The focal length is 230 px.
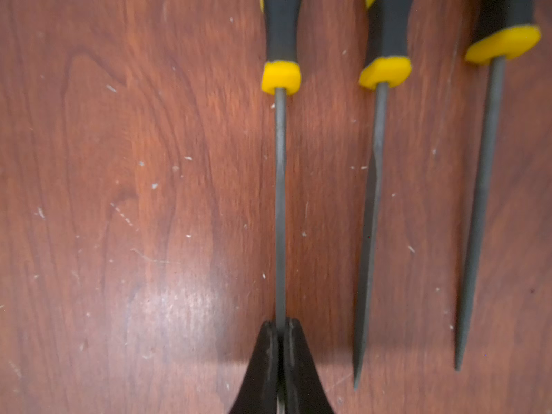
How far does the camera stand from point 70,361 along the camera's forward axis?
107 millimetres

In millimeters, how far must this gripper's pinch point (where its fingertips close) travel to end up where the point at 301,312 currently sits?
11

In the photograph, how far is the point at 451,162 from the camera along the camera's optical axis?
88 mm

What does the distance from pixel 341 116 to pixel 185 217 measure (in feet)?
0.235

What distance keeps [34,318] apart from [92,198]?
5.8cm

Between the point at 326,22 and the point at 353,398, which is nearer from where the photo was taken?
the point at 326,22

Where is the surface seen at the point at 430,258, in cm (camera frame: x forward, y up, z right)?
(9.4, -2.0, 6.4)

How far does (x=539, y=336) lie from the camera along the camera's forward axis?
98mm

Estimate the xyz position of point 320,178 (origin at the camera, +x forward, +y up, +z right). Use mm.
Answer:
(91, 10, 18)

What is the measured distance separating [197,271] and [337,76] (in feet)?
0.296

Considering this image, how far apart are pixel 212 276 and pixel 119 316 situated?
0.044 m

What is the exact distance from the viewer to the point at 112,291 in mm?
101

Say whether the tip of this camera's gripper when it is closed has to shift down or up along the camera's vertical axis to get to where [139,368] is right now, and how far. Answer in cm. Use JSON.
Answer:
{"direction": "down", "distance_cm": 1.8}

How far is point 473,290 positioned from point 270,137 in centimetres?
10.1

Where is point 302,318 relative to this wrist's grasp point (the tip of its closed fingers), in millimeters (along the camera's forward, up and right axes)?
(3, 5, 8)

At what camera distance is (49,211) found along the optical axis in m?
0.096

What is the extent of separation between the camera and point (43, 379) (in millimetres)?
108

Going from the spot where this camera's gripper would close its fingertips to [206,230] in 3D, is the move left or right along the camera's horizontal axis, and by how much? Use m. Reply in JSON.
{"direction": "left", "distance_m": 0.031}

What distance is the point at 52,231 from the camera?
0.321 ft

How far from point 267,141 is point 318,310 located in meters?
0.068

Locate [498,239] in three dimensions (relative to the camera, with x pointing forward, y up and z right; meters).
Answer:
(0.092, -0.013, 0.091)

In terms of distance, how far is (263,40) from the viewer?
0.275ft

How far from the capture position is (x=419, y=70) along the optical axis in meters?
0.084
